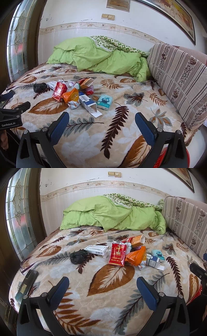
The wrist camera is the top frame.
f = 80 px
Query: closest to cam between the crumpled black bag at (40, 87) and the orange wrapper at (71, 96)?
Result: The orange wrapper is closer to the camera.
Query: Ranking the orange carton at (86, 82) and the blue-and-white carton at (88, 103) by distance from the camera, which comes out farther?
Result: The orange carton lies farther out.
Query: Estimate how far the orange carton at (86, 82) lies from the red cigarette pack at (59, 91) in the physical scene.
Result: Roughly 12.5 cm in a straight line.
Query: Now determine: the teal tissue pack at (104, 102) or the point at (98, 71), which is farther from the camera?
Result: The point at (98, 71) is farther.
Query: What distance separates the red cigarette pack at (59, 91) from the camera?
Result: About 29.5 cm from the camera.
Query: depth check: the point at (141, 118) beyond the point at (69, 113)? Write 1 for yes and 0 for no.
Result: 0
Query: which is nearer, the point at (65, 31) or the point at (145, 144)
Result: The point at (145, 144), I think.
